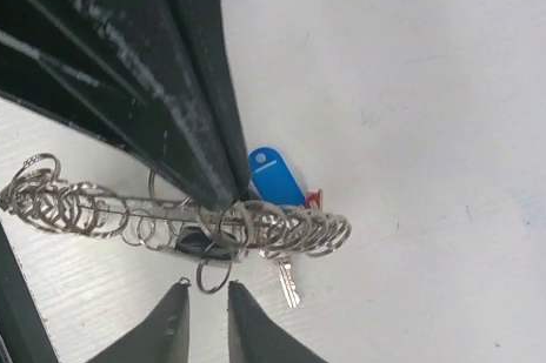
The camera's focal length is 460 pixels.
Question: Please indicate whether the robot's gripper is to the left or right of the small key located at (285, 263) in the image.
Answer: Left

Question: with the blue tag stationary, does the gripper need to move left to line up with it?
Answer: No

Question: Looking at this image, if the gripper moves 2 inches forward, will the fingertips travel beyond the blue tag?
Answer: No

